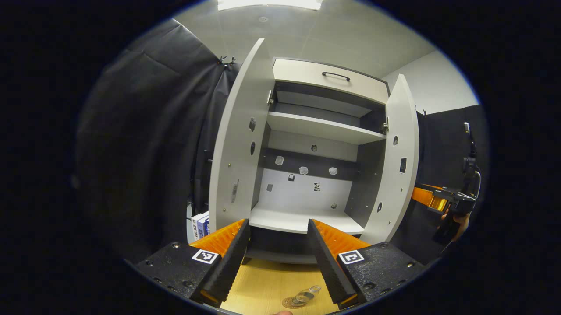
- how far away is pixel (346, 174) from the camera in this shot
[a] 115 centimeters
[b] 68 centimeters
- b
- Now find how far pixel (337, 149) is from pixel (168, 124).
[a] 54 centimeters
[b] 84 centimeters
- b
- What depth would a depth sensor at the camera report for pixel (329, 82)?
[a] 43 centimeters
[b] 76 centimeters
[c] 240 centimeters
[d] 135 centimeters
- a
- How far do you reckon pixel (269, 191) is from pixel (346, 174)?
[a] 42 centimeters
[b] 86 centimeters
[c] 21 centimeters
[d] 174 centimeters
- a
- Based on this photo, what's the distance between pixel (329, 82) and pixel (309, 120)?
[a] 19 centimeters
[b] 42 centimeters
[c] 13 centimeters
[d] 28 centimeters
- a
- Which of pixel (269, 191) and pixel (168, 124) is the camera farther from?
[a] pixel (168, 124)
[b] pixel (269, 191)
- b
- Of the two, pixel (309, 120) and pixel (283, 95), which is closest to the camera?
[a] pixel (309, 120)
[b] pixel (283, 95)
- a
